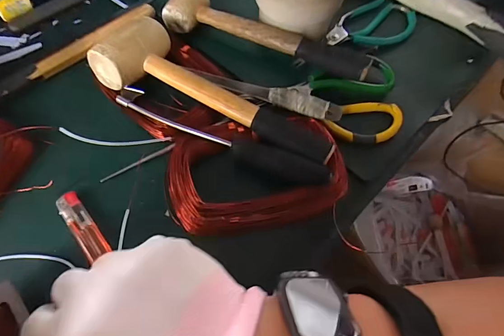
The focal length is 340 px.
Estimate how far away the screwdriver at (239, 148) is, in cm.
36.7
